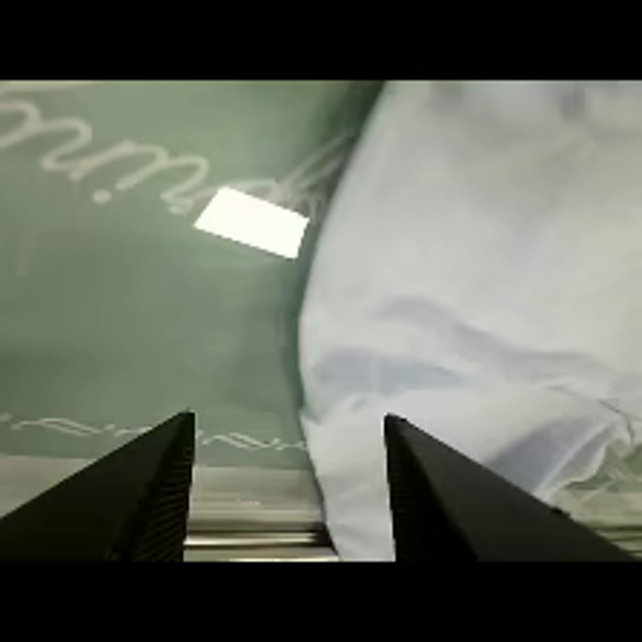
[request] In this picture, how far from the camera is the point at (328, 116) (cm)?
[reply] roughly 16.8 cm
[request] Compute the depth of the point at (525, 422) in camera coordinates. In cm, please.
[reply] roughly 33.9 cm
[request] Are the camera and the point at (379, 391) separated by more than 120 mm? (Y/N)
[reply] Y
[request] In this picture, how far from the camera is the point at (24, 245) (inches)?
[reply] roughly 6.8 in
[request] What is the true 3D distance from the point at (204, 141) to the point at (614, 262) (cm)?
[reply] roughly 17.0 cm
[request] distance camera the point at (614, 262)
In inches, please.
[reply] roughly 10.1 in
